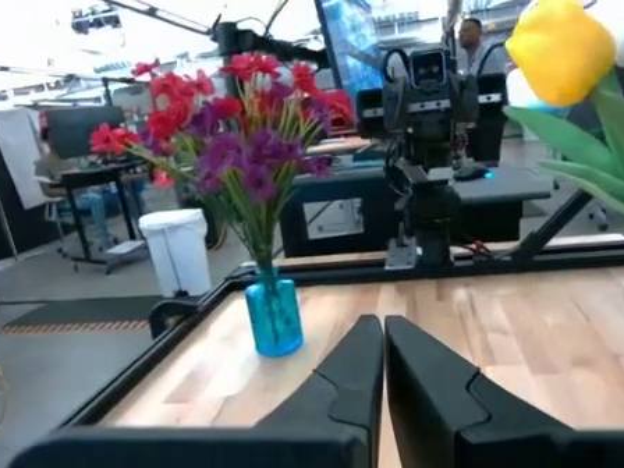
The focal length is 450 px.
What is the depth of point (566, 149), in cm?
25.2
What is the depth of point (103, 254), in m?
4.299
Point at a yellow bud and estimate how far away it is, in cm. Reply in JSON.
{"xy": [559, 43], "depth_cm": 20.6}
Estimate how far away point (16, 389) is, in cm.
229.0
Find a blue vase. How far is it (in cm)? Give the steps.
Location: (272, 300)
Opposite edges: (266, 269), (281, 356)
Apparent span = √((281 - 266)² + (356 - 269)²) = 88 px
Real span ≈ 11.0 cm
Distance = focal length × real span / apparent span = 450 × 11.0 / 88 = 56.2 cm
